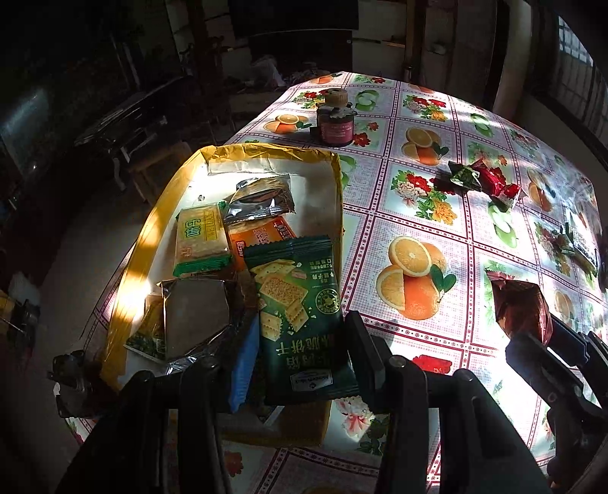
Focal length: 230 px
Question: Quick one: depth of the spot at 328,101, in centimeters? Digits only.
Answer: 28.0

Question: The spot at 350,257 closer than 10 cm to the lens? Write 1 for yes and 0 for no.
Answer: 0

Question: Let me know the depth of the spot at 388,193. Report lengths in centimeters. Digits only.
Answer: 27.3

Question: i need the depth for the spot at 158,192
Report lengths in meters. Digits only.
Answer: 1.347

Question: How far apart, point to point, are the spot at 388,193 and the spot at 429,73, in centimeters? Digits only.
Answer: 219.6

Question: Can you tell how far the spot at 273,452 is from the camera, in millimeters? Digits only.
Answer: 132

